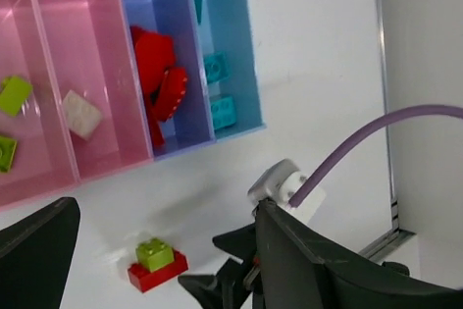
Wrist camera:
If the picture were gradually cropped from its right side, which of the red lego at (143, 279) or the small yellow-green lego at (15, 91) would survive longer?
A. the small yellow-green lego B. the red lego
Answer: A
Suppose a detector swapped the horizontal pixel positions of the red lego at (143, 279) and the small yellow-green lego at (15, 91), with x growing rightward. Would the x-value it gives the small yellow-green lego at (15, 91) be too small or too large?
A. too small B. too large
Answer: B
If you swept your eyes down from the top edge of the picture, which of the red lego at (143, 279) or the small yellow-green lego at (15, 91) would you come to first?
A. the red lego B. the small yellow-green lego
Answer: B
